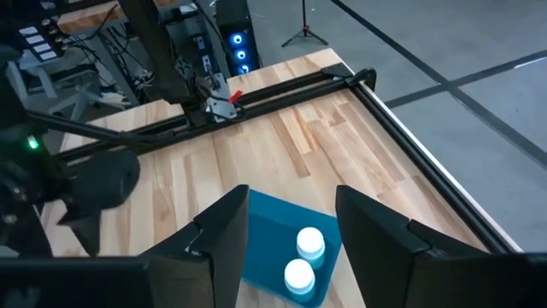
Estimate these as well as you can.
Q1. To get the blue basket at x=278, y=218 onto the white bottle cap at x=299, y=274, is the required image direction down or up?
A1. down

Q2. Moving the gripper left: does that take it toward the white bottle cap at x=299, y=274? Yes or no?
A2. no

